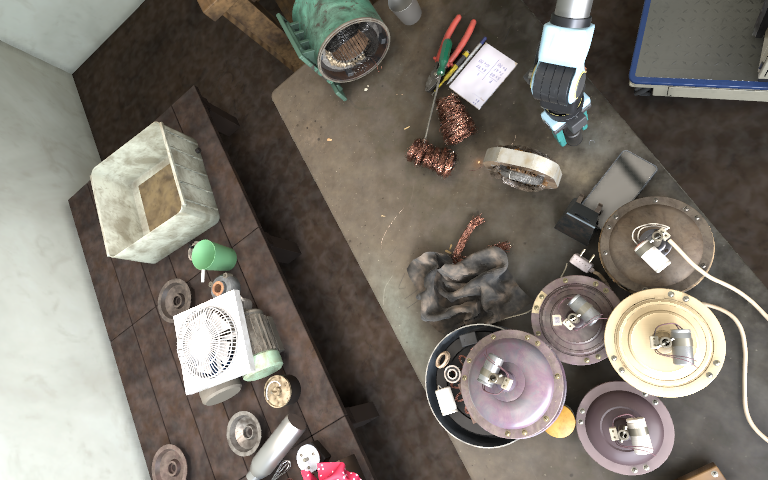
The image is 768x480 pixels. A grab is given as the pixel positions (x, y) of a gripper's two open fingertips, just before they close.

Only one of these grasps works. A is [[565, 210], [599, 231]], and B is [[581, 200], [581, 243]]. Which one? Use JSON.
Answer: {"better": "A", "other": "slips"}

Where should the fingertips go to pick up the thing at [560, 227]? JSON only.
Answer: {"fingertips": [[565, 208], [600, 231]]}

